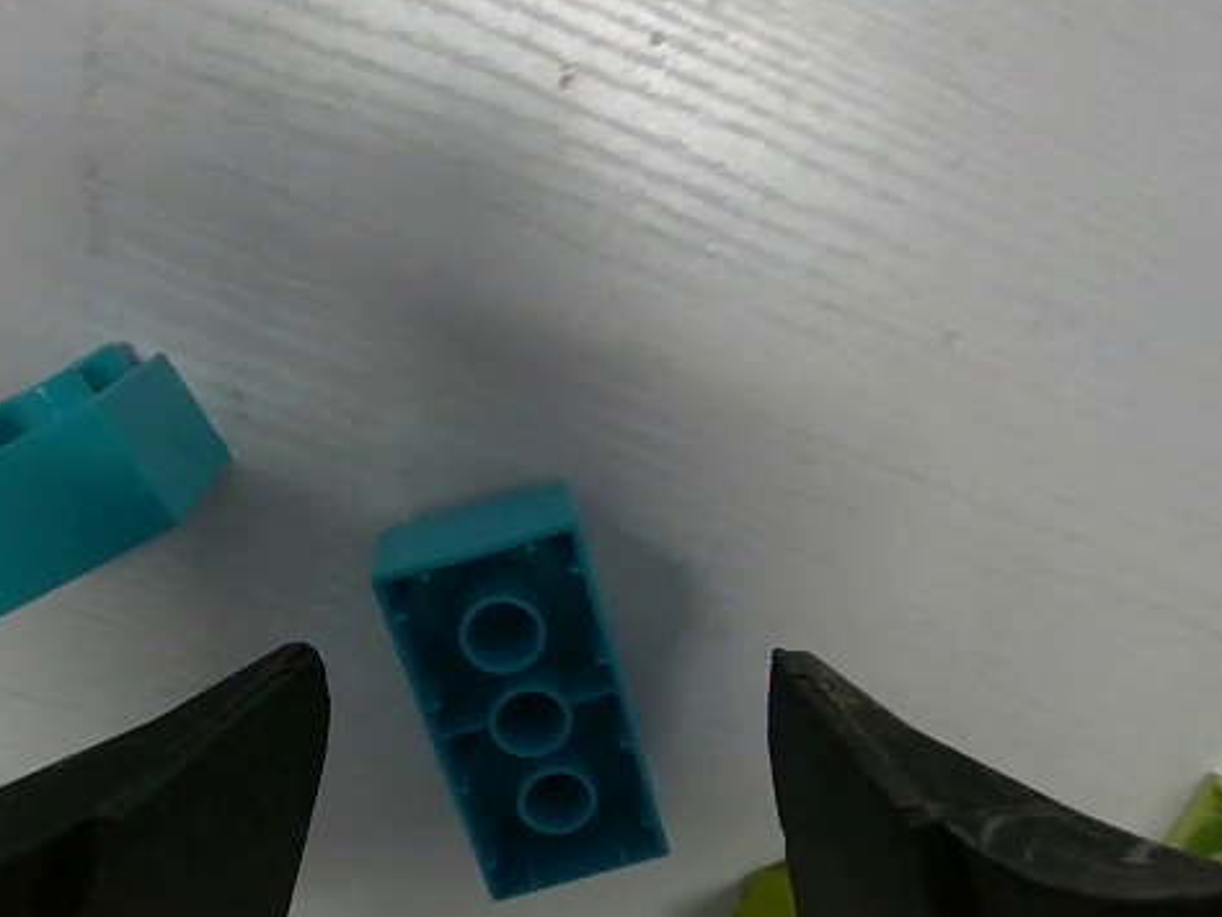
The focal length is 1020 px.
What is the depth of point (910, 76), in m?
0.15
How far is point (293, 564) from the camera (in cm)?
17.1
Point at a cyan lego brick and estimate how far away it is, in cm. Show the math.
Position in the image: (486, 592)
Opposite edges: (426, 717), (615, 666)
Span in pixels = sqrt((615 - 426)^2 + (717 - 666)^2) = 196 px
Actual span: about 3.1 cm
Distance from the camera = focal length * actual span / span in pixels = 1020 * 3.1 / 196 = 16.1 cm
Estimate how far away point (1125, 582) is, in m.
0.19
